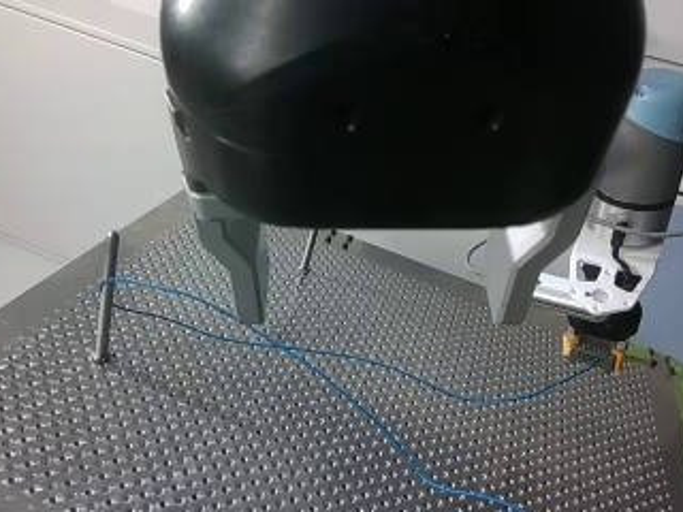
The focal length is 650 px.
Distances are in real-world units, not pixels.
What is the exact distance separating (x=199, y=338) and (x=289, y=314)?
0.435ft

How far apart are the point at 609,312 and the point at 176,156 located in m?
1.24

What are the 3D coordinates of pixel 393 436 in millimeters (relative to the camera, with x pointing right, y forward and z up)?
(57, 699, -196)

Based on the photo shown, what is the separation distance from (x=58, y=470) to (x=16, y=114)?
1447mm

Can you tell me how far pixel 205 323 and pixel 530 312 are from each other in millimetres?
518

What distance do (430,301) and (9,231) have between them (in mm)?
1477

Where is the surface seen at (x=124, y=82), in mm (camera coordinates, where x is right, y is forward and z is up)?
(-530, 1597, 425)

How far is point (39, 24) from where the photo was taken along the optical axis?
1595 mm

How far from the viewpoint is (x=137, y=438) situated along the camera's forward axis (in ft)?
2.00

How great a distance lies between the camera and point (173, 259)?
88.5 cm

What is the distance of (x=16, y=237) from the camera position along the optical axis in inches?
75.94

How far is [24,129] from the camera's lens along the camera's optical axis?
174.6 centimetres

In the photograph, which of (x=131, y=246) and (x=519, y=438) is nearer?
(x=519, y=438)

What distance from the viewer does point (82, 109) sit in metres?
1.67

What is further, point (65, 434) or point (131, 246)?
point (131, 246)

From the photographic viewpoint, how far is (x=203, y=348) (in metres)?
0.74

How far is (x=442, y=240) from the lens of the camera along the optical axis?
1.50 meters

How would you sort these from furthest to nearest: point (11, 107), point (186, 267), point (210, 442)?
point (11, 107)
point (186, 267)
point (210, 442)

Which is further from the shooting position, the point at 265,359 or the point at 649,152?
the point at 265,359

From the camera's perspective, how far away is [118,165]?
1.71 m

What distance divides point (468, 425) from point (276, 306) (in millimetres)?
287

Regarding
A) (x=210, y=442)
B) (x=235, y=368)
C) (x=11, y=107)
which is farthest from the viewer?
(x=11, y=107)

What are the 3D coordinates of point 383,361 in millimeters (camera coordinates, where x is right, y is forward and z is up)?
(52, 812, -133)
